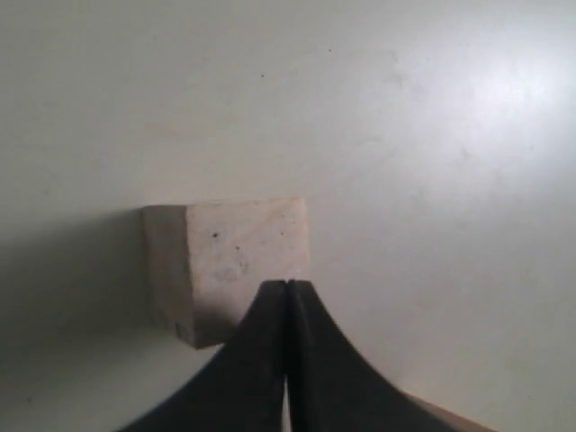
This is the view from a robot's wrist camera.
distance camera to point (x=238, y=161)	17.5 cm.
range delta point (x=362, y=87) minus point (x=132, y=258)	6.5 cm.
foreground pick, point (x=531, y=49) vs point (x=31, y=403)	Point (x=31, y=403).
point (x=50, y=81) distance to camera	14.0 cm.
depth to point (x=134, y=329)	14.9 cm.
